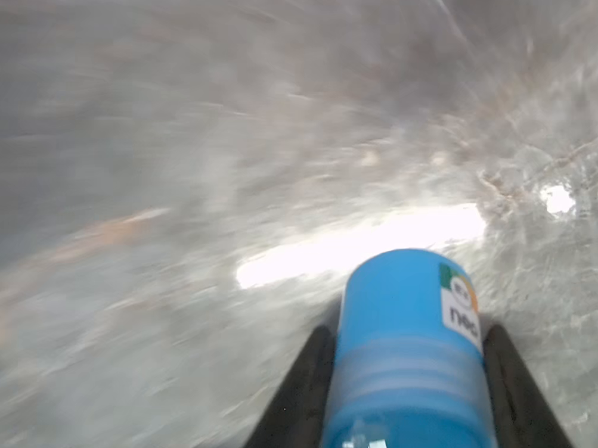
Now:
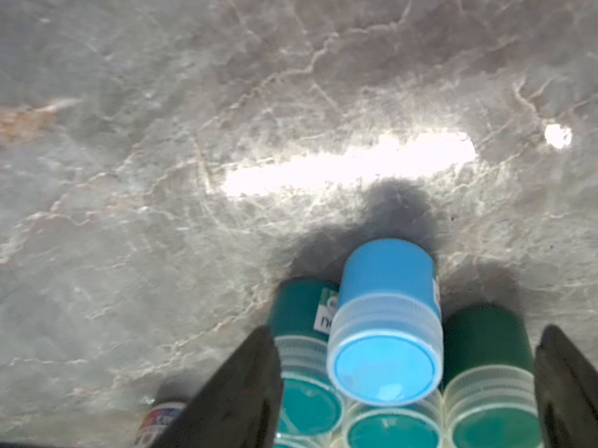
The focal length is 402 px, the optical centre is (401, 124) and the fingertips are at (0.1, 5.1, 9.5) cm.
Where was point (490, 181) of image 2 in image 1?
[471, 246]
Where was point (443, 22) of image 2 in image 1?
[423, 134]
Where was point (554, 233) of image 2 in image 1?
[527, 284]
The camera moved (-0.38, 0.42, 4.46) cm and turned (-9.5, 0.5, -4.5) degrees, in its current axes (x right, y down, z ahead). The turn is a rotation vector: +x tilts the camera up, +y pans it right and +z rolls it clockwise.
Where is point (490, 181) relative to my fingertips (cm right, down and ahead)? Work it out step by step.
Same point in image 1: (471, 246)
Lens distortion: small
Corrected for the turn = (471, 246) rotated by (9.5, -0.5, 4.5) degrees = (458, 181)
Shift in x = 458 − 490 = -32 px
Pixels from centre = 458 − 401 = 57 px
Depth = (focal length × move right − pixels from centre × move ahead) / shift = (402 × (-0.38) − 57 × 4.46) / (-32) = (-152.76 − 254.22) / (-32) = -406.98 / (-32) = 12.7 cm
Right of the camera = (x − centre x) × depth / focal length = (490 − 401) × 12.7 / 402 = 2.8 cm
Down from the camera = (y − centre y) × depth / focal length = (181 − 124) × 12.7 / 402 = 1.8 cm
From the fingertips = (right, down, depth) − fingertips = (2.8, 1.8, 12.7) − (0.1, 5.1, 9.5) = (2.7, -3.3, 3.2) cm
Between the fingers? no
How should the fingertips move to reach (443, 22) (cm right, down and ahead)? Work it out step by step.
Same point in image 1: (423, 134)
Lens distortion: small, but non-square pixels can throw off triangulation
Depth by eye ≈ 10.5 cm
Right of the camera ≈ 1.1 cm
Down from the camera ≈ -2.5 cm
From the fingertips = (right, down, depth) − fingertips = (1.1, -2.5, 10.5) − (0.1, 5.1, 9.5) = (1.0, -7.6, 1.0) cm
Between the fingers? no
